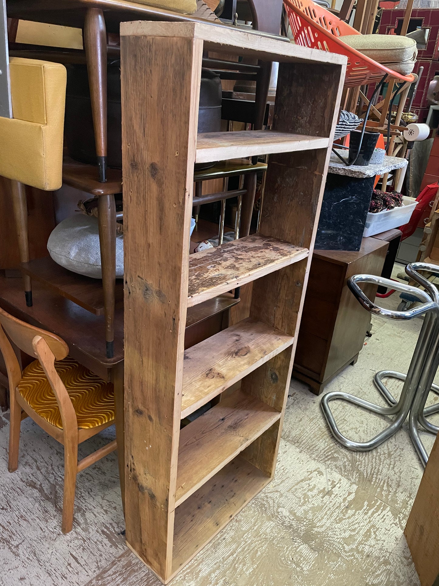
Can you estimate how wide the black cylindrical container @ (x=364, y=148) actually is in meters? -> 0.12 m
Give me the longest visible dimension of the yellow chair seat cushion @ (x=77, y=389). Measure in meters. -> 0.40 m
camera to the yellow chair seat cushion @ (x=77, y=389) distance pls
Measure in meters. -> 2.54 m
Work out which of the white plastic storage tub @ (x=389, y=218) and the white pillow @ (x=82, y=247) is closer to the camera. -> the white pillow
